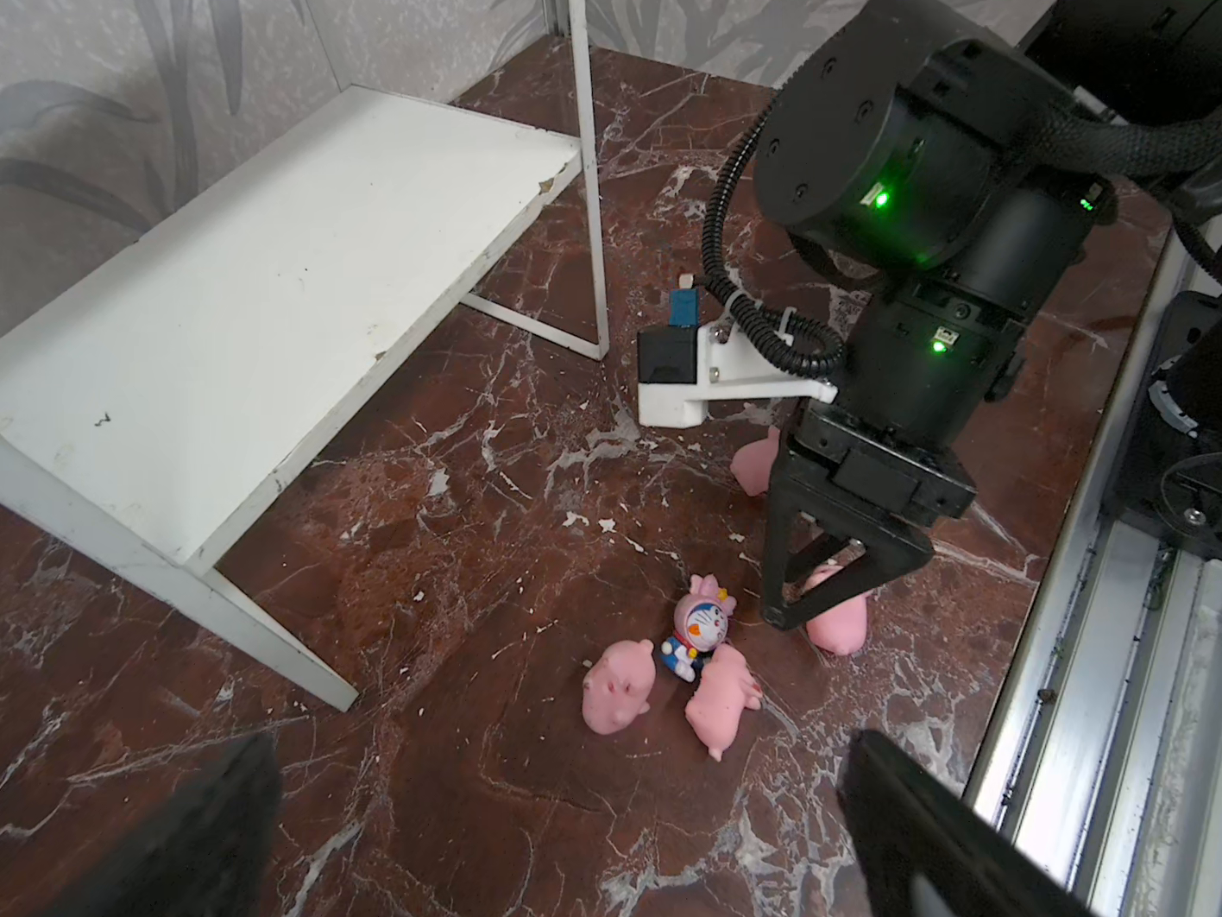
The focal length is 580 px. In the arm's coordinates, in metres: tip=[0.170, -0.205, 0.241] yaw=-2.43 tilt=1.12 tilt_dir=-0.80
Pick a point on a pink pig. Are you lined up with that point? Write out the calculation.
Pink pig: pixel (619, 682)
Spot straight below the gripper: (617, 863)
Error right in the image ≈ 0.008 m
Error up in the image ≈ 0.069 m
Image right, in the arm's axes = (cos(yaw), sin(yaw)) = (cos(-2.43), sin(-2.43)) = (-0.757, -0.653)
Image up, in the arm's axes = (-sin(yaw), cos(yaw)) = (0.653, -0.757)
Move = error right × image right + error up × image up = 0.008 × (-0.757, -0.653) + 0.069 × (0.653, -0.757) = (0.039, -0.057) m
Target = tip + move = (0.170, -0.205) + (0.039, -0.057) = (0.209, -0.262) m
Distance to move = √(0.039² + (-0.057)²) = 0.069 m
Lined up (within 0.02 m)? 0.069 ≥ 0.02, so no
